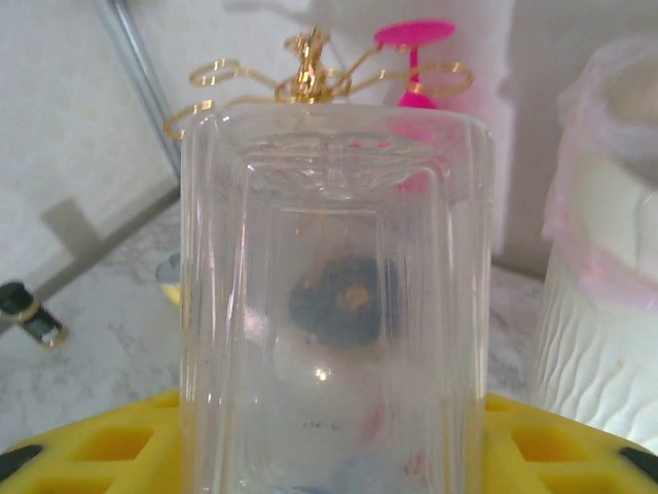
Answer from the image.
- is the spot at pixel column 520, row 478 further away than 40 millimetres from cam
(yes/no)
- Yes
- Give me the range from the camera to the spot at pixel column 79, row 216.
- About 723 millimetres
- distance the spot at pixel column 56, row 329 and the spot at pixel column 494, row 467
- About 648 millimetres
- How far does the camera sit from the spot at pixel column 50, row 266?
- About 703 millimetres
